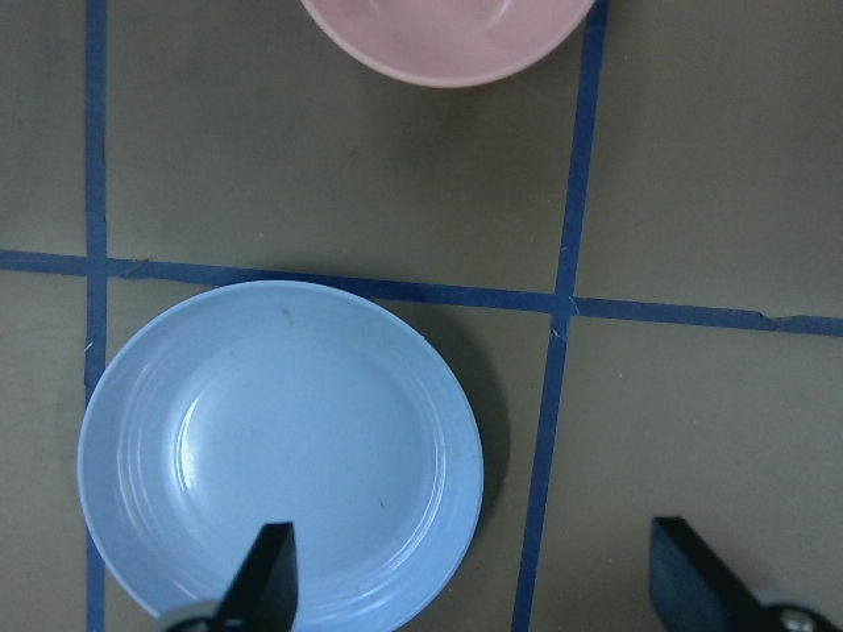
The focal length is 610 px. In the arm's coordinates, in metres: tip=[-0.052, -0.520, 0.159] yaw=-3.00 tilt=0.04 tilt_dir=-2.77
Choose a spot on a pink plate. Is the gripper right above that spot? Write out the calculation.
Pink plate: at (426, 42)
Where the gripper would land: (438, 399)
Offset right in the picture ≈ -0.003 m
Offset up in the picture ≈ 0.170 m
Picture right, in the arm's axes = (cos(yaw), sin(yaw)) = (cos(-3.00), sin(-3.00)) = (-0.990, -0.141)
Picture up, in the arm's axes = (-sin(yaw), cos(yaw)) = (0.141, -0.990)
Move = offset right × picture right + offset up × picture up = -0.003 × (-0.990, -0.141) + 0.170 × (0.141, -0.990) = (0.027, -0.168) m
New position = tip + move = (-0.052, -0.520) + (0.027, -0.168) = (-0.025, -0.688) m
Distance to move = √(0.027² + (-0.168)²) = 0.170 m
Lined up (within 0.02 m)? 0.170 ≥ 0.02, so no
